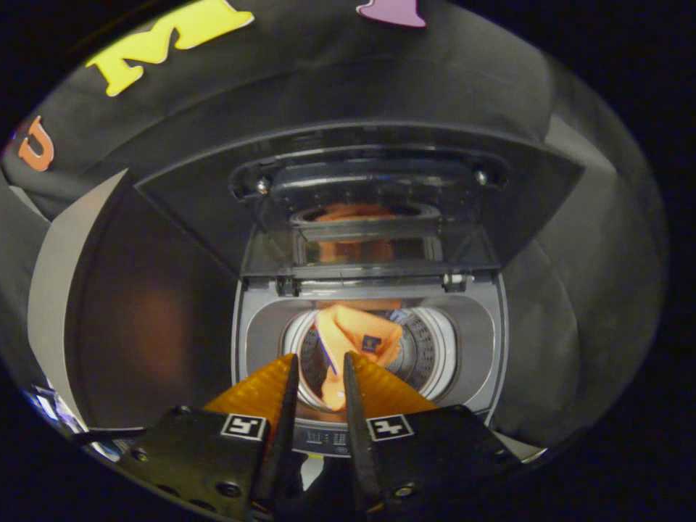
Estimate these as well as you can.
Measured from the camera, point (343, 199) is 15.0 cm away.
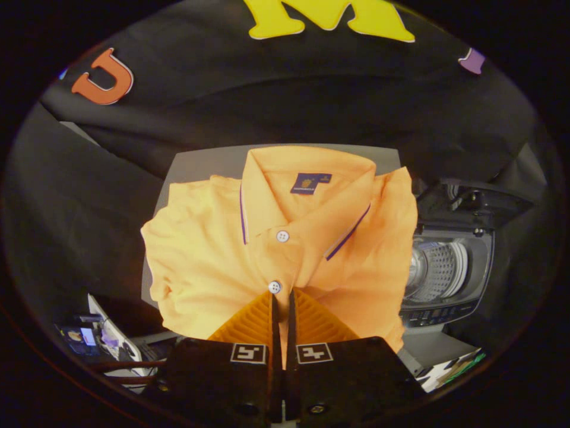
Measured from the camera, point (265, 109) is 49.7 cm away.
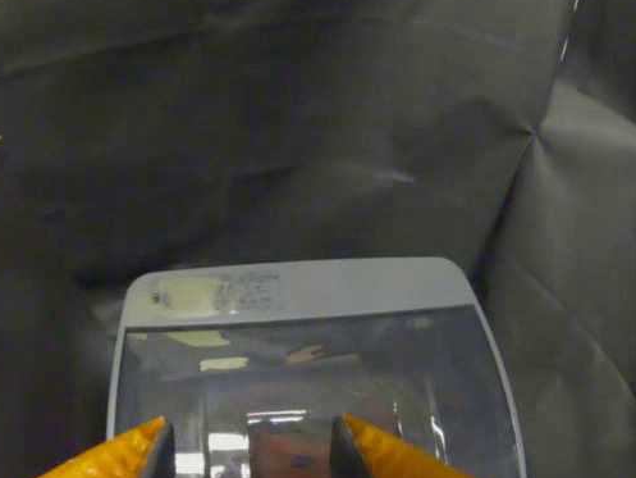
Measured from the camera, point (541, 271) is 66.1 cm away.
